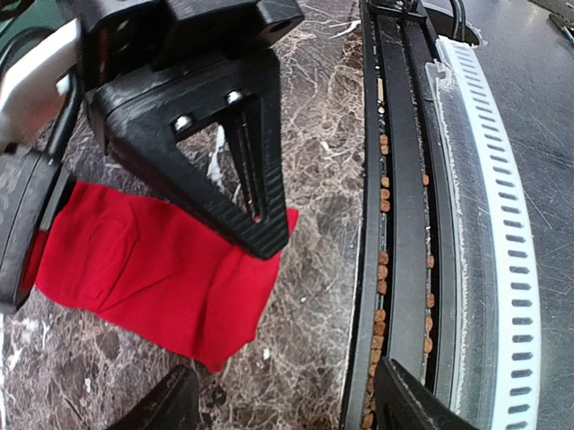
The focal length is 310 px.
how much further does the gripper need to advance to be level with the red sock
a: 0.023 m
b: 0.073 m
c: 0.041 m
d: 0.013 m
b: 0.073 m
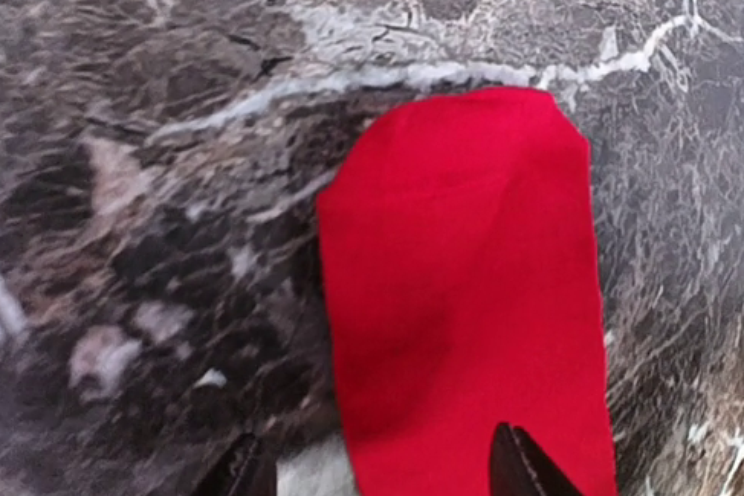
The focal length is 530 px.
how much further does the gripper need to advance to be level with the red sock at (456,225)
a: 0.009 m
b: 0.074 m
c: 0.018 m
d: 0.037 m
d: 0.037 m
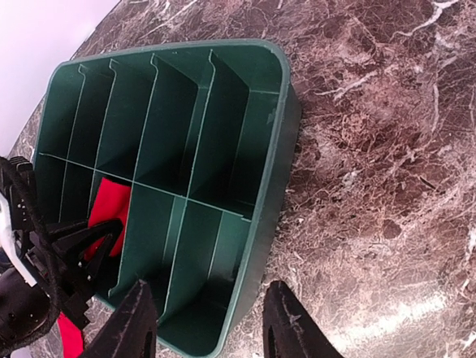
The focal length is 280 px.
how much further does the gripper need to advance to be level with the green divided tray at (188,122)
a: 0.663 m
b: 0.382 m
c: 1.151 m
d: 0.220 m
d: 0.220 m
